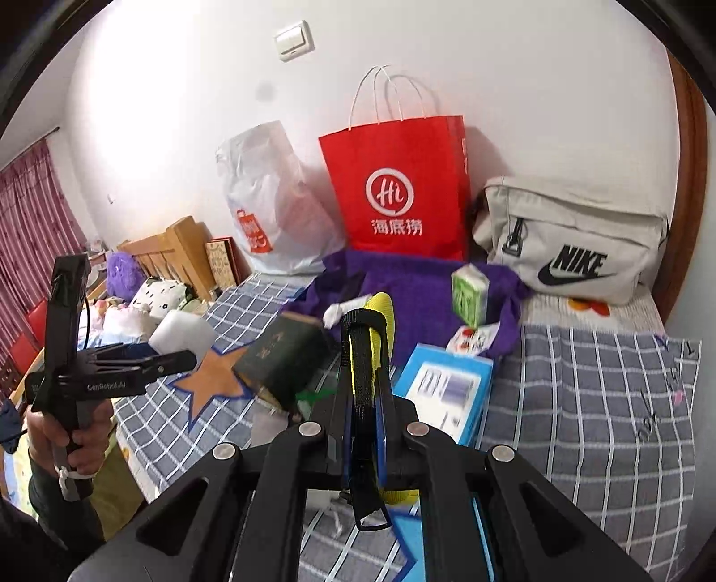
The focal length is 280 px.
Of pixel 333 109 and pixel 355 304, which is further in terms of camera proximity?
pixel 333 109

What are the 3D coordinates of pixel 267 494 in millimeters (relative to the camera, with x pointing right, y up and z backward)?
(-21, -41, -46)

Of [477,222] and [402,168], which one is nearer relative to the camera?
[402,168]

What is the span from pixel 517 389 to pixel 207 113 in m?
0.984

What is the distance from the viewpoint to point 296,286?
0.560 metres

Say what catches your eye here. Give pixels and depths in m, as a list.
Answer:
- dark green box (287, 358): 0.327 m

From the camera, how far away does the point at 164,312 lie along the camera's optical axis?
3.405 ft

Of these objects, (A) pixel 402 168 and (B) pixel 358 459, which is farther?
(A) pixel 402 168

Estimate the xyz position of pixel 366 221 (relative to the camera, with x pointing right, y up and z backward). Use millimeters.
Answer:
(5, 155, -496)

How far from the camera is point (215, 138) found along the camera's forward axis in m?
0.631

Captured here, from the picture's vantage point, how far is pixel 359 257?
539 mm

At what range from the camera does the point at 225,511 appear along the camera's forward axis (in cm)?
4.3

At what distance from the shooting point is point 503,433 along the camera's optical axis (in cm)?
24.7

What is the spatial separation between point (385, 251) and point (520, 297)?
26.1 cm

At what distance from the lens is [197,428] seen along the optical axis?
32.6 centimetres

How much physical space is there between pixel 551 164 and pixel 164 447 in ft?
2.657

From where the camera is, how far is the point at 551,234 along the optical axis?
1.095 ft

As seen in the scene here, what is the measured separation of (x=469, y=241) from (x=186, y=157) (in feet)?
3.124
